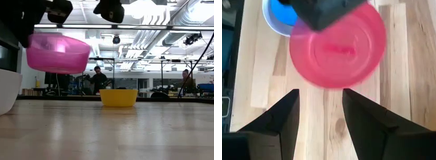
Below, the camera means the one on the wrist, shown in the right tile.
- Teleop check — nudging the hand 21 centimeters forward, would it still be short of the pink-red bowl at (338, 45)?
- Nope.
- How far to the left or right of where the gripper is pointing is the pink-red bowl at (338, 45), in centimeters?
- That's 3.1 centimeters right.
